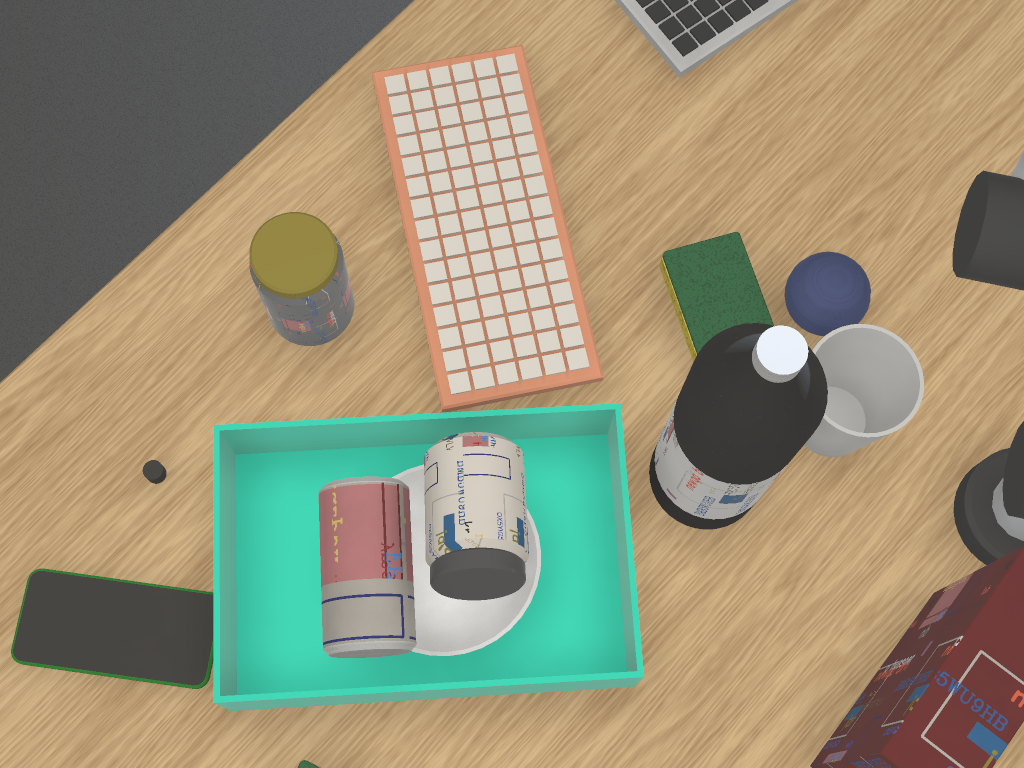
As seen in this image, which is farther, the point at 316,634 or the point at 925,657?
the point at 316,634

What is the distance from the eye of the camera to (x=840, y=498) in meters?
1.138

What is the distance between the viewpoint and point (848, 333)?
1.070 meters

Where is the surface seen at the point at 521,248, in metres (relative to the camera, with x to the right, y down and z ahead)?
(0.008, -0.109, 1.176)

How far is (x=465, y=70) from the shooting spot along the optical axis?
122.2 cm

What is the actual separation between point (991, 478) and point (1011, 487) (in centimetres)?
8.4

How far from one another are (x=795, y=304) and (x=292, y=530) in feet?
1.401

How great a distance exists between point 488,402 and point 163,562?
27.8cm

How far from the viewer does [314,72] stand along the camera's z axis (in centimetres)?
229.6

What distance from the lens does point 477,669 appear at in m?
1.092

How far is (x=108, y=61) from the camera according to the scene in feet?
7.531

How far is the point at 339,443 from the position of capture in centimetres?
112.4

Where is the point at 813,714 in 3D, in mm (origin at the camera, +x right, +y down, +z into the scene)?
(225, 247, 1090)

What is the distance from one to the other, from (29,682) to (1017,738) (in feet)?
2.419

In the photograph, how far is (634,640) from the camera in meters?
1.031

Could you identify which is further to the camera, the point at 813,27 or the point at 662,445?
the point at 813,27

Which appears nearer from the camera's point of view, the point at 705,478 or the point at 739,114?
the point at 705,478

